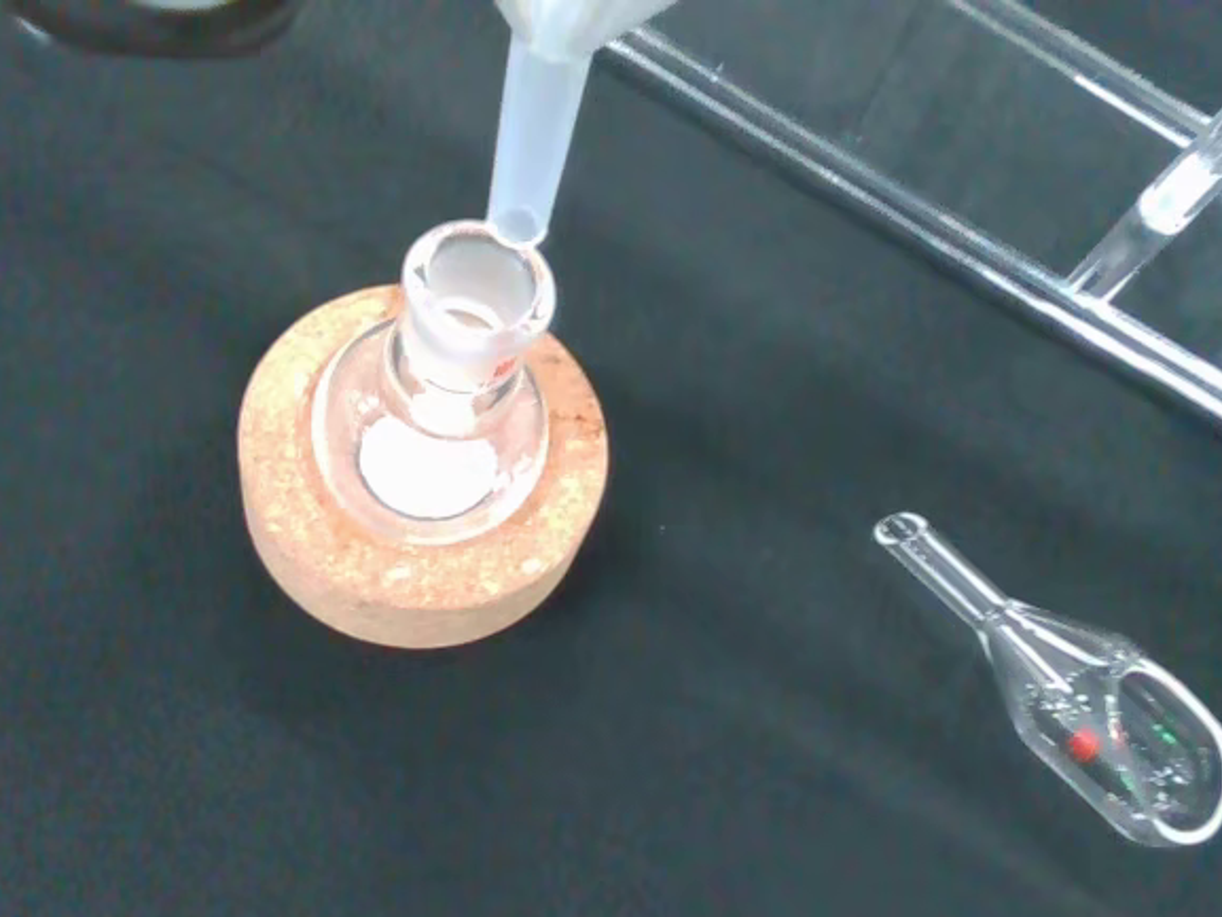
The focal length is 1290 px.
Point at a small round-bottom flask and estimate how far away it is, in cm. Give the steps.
Location: (428, 422)
Edge pixels: (322, 376), (537, 386)
Size in pixels = sqrt((537 - 322)^2 + (386 - 376)^2) = 215 px
Actual size: about 4.5 cm
Distance from the camera = focal length * actual size / size in pixels = 1290 * 4.5 / 215 = 27.0 cm
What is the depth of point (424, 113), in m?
0.351
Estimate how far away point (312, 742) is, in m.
0.280
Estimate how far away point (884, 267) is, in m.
0.374
